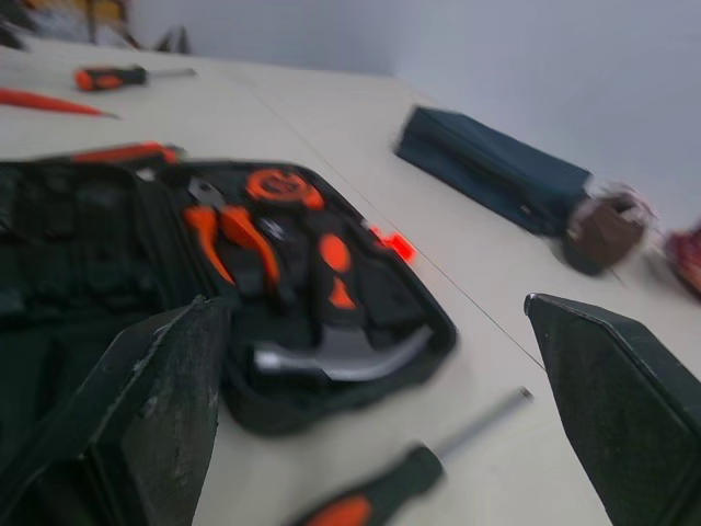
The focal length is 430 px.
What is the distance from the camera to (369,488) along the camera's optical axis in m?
0.179

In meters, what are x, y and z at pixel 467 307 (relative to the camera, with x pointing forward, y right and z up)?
(0.333, 0.091, -0.034)

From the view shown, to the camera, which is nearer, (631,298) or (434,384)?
(434,384)

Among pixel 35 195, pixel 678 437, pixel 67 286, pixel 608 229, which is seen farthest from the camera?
pixel 608 229

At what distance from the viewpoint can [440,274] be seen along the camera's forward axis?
362 millimetres

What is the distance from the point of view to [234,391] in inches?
7.78

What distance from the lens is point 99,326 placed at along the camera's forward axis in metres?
0.222

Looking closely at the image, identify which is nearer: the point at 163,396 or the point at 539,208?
the point at 163,396

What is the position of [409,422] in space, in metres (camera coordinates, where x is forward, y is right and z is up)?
(0.232, 0.032, -0.086)

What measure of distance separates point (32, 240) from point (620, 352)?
0.302 meters

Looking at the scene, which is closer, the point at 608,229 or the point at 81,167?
the point at 81,167

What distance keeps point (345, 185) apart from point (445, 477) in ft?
1.031

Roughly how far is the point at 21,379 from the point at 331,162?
0.376 m

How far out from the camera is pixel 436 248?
0.399m

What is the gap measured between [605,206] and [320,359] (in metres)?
0.362

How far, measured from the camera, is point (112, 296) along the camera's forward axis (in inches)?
9.14

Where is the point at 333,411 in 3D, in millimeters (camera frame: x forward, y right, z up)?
(204, -8, -70)

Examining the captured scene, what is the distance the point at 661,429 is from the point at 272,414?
163mm

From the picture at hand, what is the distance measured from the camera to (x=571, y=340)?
0.082m

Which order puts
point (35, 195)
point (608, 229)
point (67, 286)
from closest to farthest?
point (67, 286) < point (35, 195) < point (608, 229)

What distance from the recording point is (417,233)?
0.412m

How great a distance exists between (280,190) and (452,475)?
23.9cm

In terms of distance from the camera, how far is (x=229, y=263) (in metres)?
0.270
